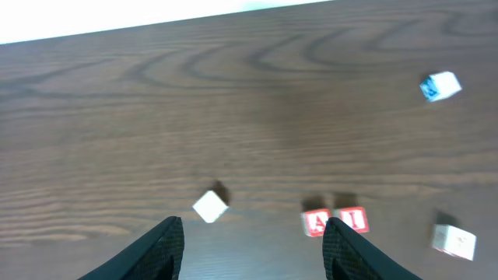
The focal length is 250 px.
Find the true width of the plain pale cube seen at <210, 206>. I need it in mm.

roughly 33 millimeters

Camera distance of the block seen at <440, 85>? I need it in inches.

roughly 14.3 inches

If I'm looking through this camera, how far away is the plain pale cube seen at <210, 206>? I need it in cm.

roughly 32.7 centimeters

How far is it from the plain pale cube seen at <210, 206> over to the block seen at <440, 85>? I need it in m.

roughly 0.368 meters

